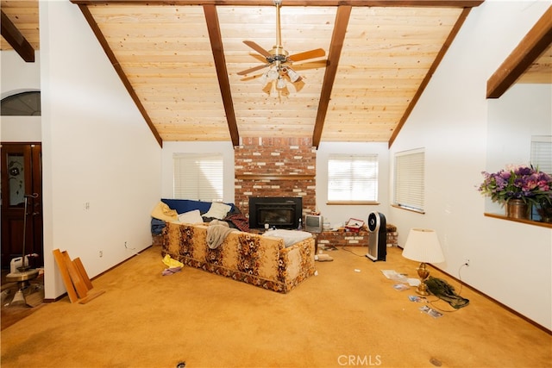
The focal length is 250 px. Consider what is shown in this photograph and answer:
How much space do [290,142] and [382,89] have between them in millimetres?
2317

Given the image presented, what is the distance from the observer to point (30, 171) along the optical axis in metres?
3.99

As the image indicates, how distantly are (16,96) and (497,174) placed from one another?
713cm

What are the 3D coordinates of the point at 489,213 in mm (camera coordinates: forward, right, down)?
(3203, 2722, 374)

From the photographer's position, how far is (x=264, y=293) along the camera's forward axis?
3332 millimetres

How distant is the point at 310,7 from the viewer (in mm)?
3504

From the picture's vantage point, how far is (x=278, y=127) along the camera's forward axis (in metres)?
5.81

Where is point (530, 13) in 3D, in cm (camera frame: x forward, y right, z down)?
(279, 282, -190)

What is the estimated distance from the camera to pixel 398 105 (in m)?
5.08

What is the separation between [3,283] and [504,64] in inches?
283

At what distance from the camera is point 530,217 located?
2865mm

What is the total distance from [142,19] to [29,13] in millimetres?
1504

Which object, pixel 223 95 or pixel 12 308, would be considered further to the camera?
pixel 223 95

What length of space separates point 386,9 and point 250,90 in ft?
8.06

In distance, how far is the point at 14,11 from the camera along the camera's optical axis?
3.50 m

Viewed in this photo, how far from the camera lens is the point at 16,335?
2.45 meters

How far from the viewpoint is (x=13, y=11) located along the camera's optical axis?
3498 millimetres

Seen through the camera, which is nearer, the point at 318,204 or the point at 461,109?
the point at 461,109

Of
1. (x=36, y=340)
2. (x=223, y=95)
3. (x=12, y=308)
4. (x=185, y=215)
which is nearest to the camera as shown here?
(x=36, y=340)

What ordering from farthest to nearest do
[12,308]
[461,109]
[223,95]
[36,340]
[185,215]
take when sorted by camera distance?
1. [185,215]
2. [223,95]
3. [461,109]
4. [12,308]
5. [36,340]

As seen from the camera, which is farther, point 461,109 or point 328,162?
point 328,162

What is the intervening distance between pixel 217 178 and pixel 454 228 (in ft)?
16.5

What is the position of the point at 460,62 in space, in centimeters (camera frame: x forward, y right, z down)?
(373, 274, -181)
